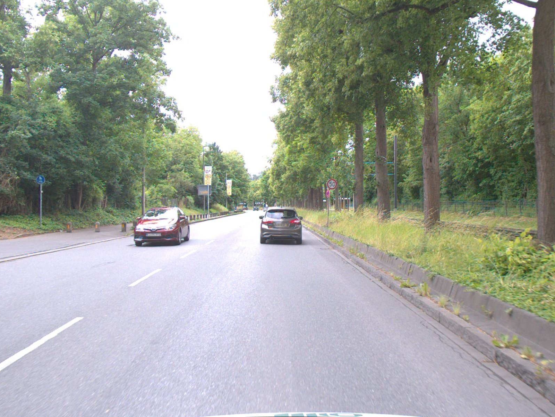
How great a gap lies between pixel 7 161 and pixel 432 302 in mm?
26033

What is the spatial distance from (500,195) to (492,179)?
5.10 feet

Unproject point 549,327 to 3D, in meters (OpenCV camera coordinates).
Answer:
(2.78, 1.15, 5.67)

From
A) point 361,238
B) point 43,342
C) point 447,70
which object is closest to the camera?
point 43,342

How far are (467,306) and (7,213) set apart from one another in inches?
1072

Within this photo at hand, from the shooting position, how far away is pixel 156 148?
52756 millimetres

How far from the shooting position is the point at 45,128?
1212 inches

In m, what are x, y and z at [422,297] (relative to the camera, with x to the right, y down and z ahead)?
(2.34, 1.36, 8.99)

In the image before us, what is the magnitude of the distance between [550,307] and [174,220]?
715 inches

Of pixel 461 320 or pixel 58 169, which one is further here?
pixel 58 169

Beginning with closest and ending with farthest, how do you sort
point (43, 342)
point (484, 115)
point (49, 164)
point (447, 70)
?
point (43, 342) < point (447, 70) < point (49, 164) < point (484, 115)

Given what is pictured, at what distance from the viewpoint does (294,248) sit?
21216mm

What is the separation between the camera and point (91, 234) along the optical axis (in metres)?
29.7

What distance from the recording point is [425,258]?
1161 cm

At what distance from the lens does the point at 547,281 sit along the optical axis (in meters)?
7.39

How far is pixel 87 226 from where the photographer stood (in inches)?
1385

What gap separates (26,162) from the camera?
30.5 meters

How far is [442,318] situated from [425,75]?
11.7 metres

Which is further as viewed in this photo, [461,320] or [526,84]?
[526,84]

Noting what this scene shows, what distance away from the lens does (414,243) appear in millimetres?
14461

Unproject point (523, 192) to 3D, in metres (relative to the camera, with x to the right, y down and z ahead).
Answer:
(19.17, -1.19, 43.15)

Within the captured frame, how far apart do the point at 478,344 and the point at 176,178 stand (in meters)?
75.7

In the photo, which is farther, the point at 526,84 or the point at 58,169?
the point at 526,84
